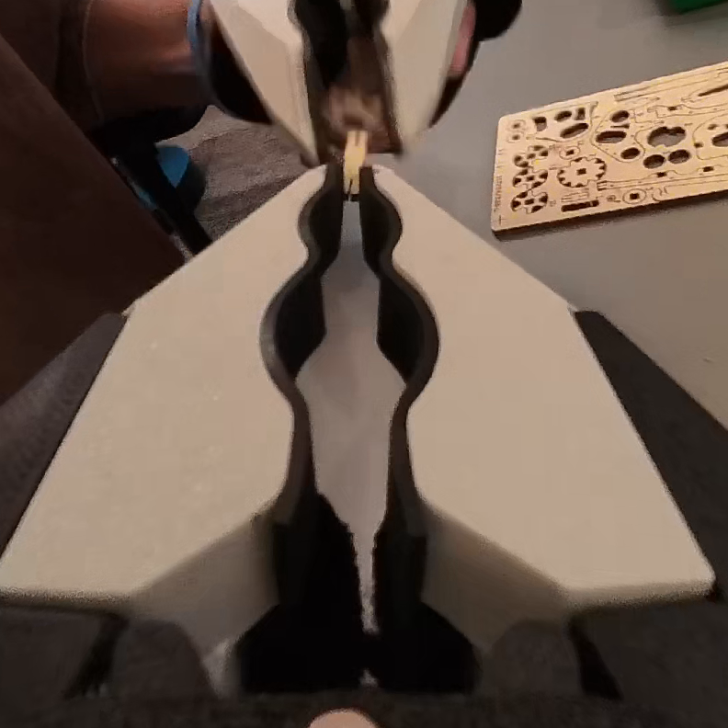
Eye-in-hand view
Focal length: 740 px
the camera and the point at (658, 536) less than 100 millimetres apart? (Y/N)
Y
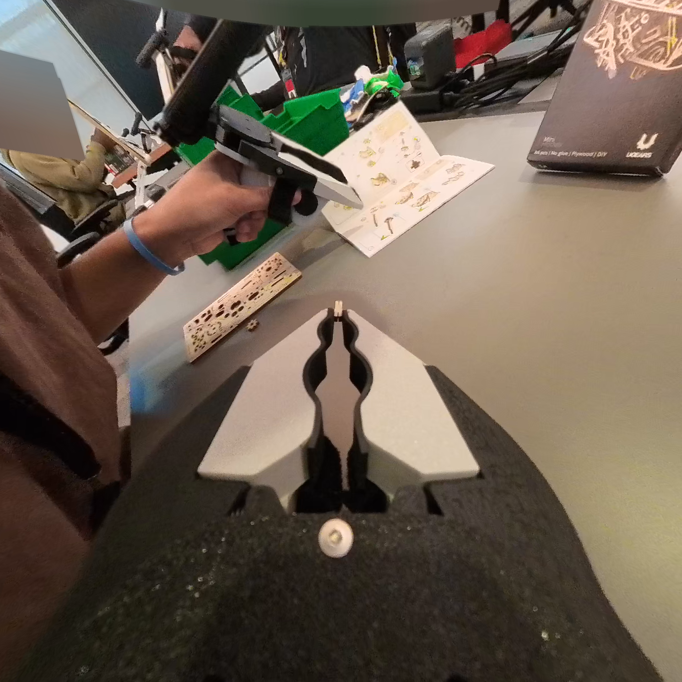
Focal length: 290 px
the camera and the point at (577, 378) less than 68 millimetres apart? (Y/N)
N
